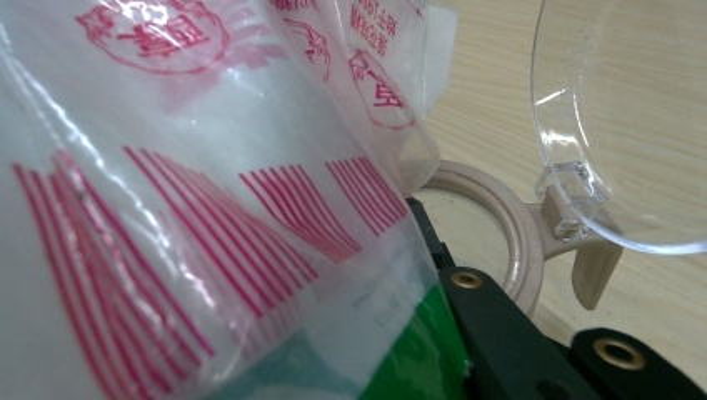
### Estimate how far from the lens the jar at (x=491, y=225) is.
Around 0.117 meters

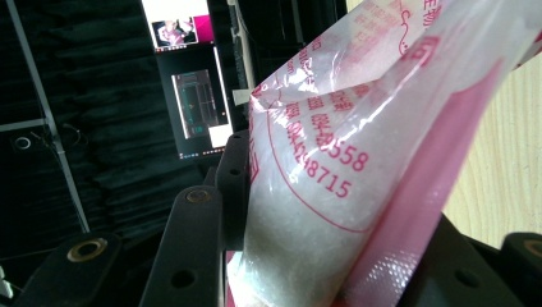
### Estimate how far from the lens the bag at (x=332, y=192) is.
Around 0.065 meters

